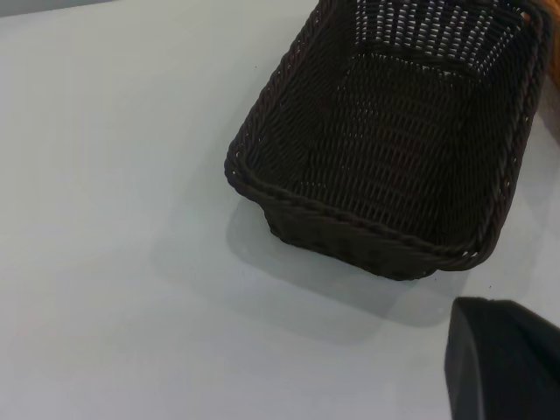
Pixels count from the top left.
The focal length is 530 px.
- From this vantage point, how far off is point x=485, y=71? Roughly is fine. Tell me briefly.
- The range from the camera to point x=485, y=71 is 54 centimetres.
- Give me the range from the camera to point x=125, y=15. Roughly is fine. Tell me briefly.
- Judging by eye, point x=125, y=15 is 65 centimetres from the camera.
- Distance between point x=72, y=255 and point x=77, y=220 please
Roughly is fine. Tell me briefly.
- The 3D distance between point x=72, y=255 and point x=77, y=220 comes to 4 centimetres.
- how far is point x=413, y=391 from point x=125, y=15 in real life
Roughly is fine. Tell me briefly.
- The distance from point x=125, y=15 to point x=413, y=391 is 53 centimetres.
